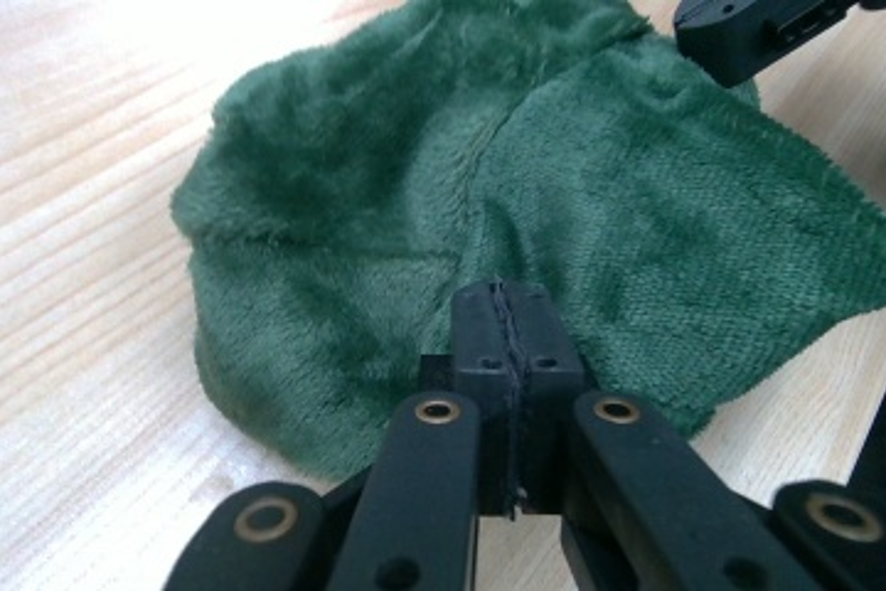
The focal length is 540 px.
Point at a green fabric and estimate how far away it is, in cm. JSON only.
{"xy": [503, 141], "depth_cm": 14.0}
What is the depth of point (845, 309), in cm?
10.9
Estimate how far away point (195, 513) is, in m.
0.14
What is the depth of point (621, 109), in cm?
12.3
